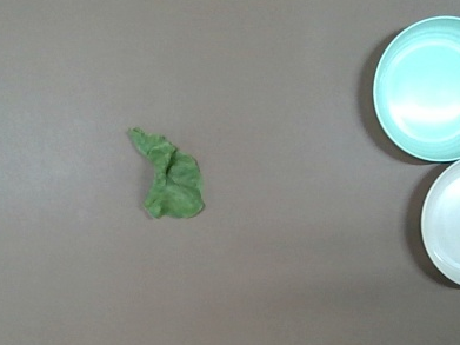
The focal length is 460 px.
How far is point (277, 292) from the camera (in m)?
0.67
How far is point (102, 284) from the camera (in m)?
0.66
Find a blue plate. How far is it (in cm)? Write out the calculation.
Pixel: (444, 77)
Edges: (442, 17), (442, 160)
Span in the image = 160 − 17 = 143 px
True span ≈ 19.8 cm
Depth = focal length × true span / span in the image = 460 × 19.8 / 143 = 63.7 cm
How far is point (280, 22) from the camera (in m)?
0.64
